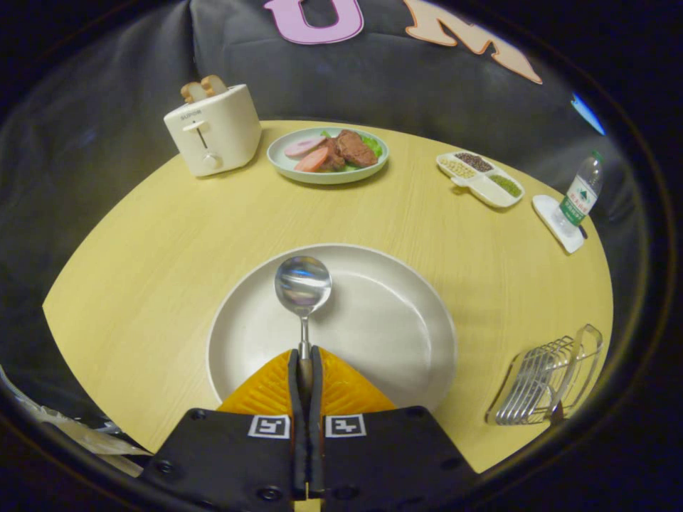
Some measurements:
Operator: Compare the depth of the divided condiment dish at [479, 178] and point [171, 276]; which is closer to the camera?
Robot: point [171, 276]
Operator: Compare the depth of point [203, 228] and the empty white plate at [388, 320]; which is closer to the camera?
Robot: empty white plate at [388, 320]
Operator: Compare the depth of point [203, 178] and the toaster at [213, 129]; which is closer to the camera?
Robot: toaster at [213, 129]
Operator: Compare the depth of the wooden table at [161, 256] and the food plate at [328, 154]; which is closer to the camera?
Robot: wooden table
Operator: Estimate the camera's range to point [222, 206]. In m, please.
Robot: 0.318
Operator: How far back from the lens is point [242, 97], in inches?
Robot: 12.5
